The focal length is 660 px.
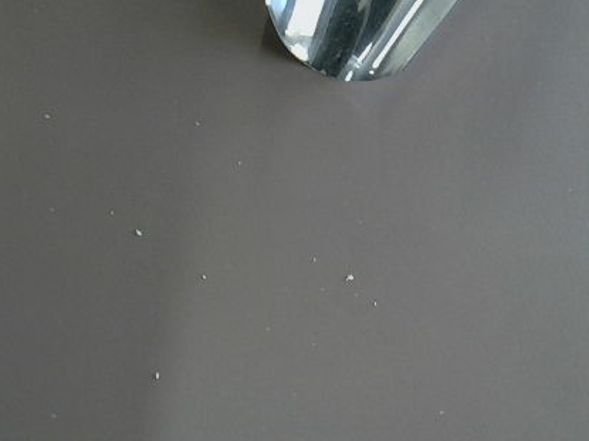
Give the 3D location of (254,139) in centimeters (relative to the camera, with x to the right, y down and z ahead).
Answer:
(-1.9, -3.8, 30.8)

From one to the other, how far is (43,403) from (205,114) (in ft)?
0.52

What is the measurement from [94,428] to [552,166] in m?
0.25

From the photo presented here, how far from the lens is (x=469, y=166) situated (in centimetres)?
31.1

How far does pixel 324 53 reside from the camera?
29.5cm

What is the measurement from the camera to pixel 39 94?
305 millimetres

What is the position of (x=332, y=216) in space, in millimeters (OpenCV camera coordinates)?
(18, -2, 311)

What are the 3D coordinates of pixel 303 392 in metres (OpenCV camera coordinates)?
(0.004, 0.083, 0.315)

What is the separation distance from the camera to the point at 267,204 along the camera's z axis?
31.0cm

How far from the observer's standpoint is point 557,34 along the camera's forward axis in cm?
30.8

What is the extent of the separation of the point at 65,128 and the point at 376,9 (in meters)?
0.15

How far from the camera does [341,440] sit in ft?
1.04

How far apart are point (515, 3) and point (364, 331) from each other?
17.0 cm

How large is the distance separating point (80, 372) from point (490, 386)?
19.7 cm

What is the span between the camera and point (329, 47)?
293mm

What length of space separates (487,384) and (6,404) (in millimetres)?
231

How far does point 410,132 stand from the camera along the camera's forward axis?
0.31 metres

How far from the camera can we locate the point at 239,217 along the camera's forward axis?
1.017 ft
